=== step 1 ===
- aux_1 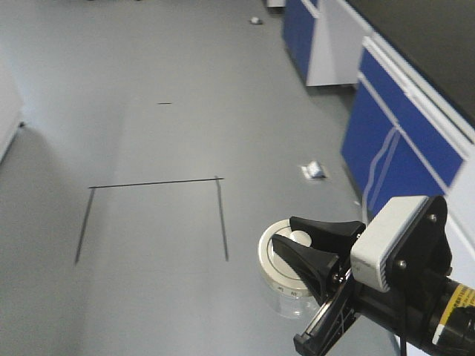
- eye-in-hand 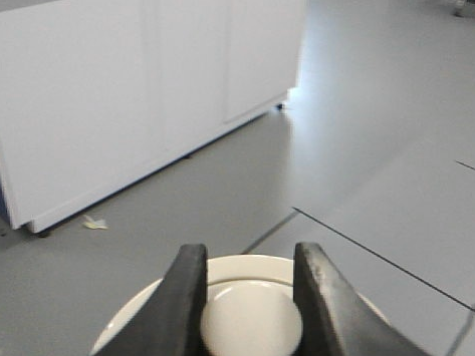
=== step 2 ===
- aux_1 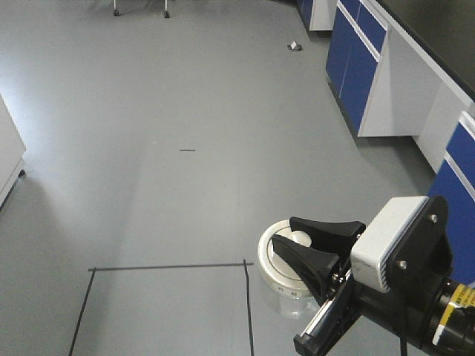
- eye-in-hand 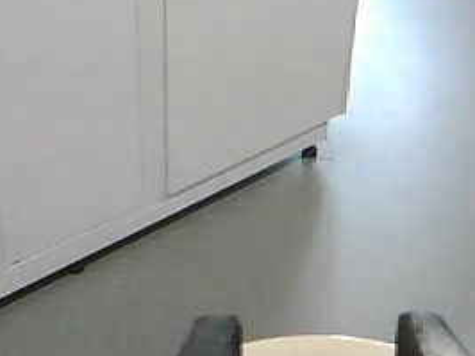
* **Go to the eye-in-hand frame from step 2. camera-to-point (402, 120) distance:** 2.21 m
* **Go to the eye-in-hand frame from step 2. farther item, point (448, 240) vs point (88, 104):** point (448, 240)
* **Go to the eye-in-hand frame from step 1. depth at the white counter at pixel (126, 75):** 1.53 m
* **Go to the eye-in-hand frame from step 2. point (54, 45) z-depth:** 1.40 m
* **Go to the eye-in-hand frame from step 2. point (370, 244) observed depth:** 1.78 m
